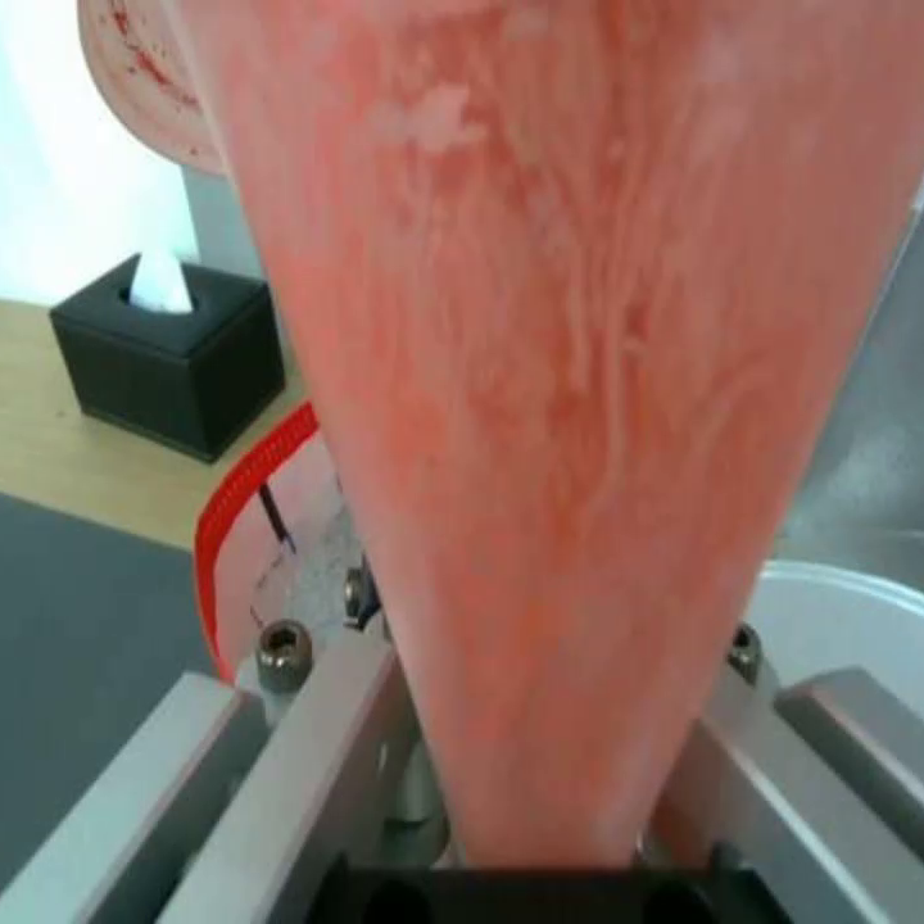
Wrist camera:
How long is the black tissue box located at 184,380 please? roughly 9.1 inches
How far away does the black tissue box located at 184,380 sit from the point where this was shot? roughly 22.3 inches
